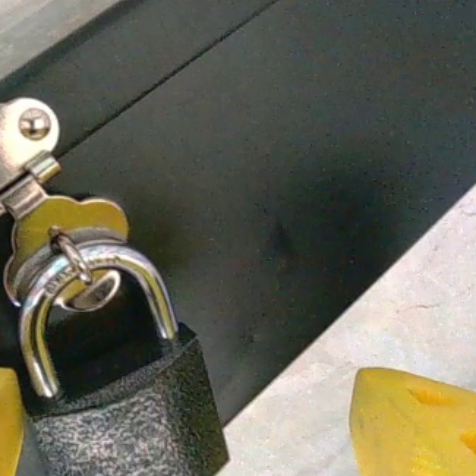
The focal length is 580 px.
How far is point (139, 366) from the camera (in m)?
0.098
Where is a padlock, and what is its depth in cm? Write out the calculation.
Location: (134, 443)
Opposite edges: (30, 407), (203, 361)
Span in pixels = √((203 − 30)² + (407 − 361)²) = 179 px
Actual span ≈ 3.0 cm
Depth = focal length × actual span / span in pixels = 580 × 3.0 / 179 = 9.7 cm
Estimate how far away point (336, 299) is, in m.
0.130
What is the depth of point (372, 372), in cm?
8.5
